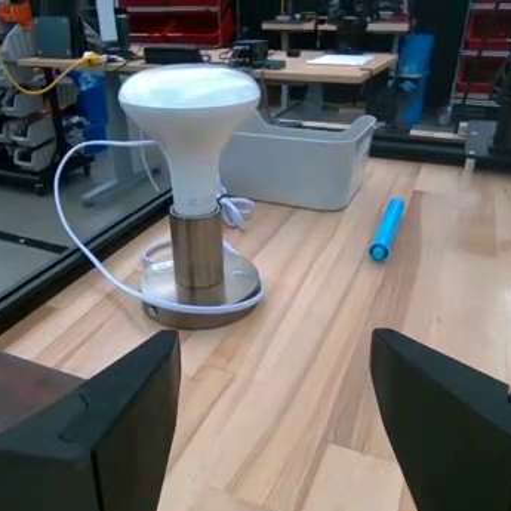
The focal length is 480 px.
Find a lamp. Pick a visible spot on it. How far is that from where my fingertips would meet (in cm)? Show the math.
Where the fingertips would meet: pixel (281, 355), depth ≈ 11.0 cm
Lamp: pixel (188, 102), depth ≈ 29.2 cm
Ahead = object depth - fingertip depth = 29.2 - 11.0 = 18.2 cm
Right of the fingertips ≈ -3.9 cm
Down from the fingertips ≈ -12.2 cm
Straight-line distance = sqrt(ahead^2 + right^2 + down^2) = sqrt(18.2^2 + (-3.9)^2 + (-12.2)^2) = 22.3 cm
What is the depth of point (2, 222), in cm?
270.2
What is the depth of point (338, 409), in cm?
29.1
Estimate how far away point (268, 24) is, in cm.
454.3
